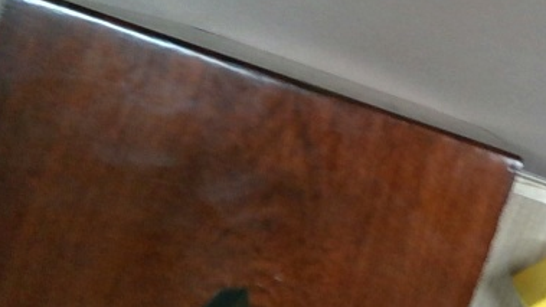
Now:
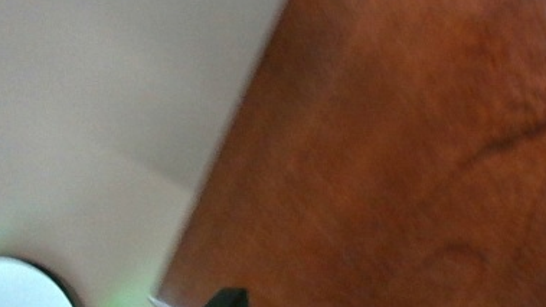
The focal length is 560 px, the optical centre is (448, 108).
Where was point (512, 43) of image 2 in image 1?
[184, 243]
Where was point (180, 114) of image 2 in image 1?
out of view
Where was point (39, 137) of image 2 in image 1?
out of view
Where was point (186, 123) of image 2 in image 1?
out of view
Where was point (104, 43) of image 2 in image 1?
out of view
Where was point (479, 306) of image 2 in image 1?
out of view
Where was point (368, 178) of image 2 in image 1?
out of view
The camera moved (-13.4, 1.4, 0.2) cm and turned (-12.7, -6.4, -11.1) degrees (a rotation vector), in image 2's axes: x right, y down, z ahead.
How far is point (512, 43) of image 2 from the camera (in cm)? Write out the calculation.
Match in image 1: (184, 243)
Lens distortion: small
Without the rotation = (184, 243) rotated by (12.7, 6.4, 11.1) degrees = (253, 70)
Disparity in x = 253 - 512 = -259 px
Pixels from centre = 253 - 448 = -195 px
Depth = (focal length * move right - pixels from centre * move ahead) / disparity = (560 * (-13.4) - (-195) * 0.2) / (-259) = (-7504 - (-39)) / (-259) = -7465 / (-259) = 28.8 cm
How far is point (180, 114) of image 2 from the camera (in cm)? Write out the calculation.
Match in image 1: out of view, so can't triangulate
Depth: about 54.0 cm
